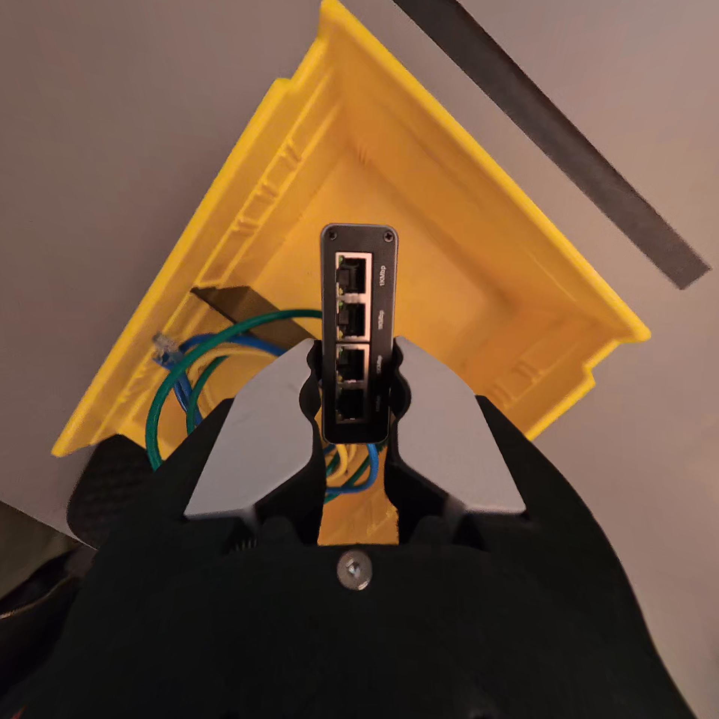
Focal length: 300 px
nearer to lens (the dark strip at (564, 143) / the black ethernet switch at (358, 296)) ... the black ethernet switch
depth reading for the spot at (391, 470) ... 3 in
nearer to lens (the spot at (675, 199) / the spot at (643, 346)) ... the spot at (675, 199)
the yellow bin at (486, 249) z-depth ... 8 in
the spot at (674, 14) or the spot at (438, 428) nearer camera ... the spot at (438, 428)
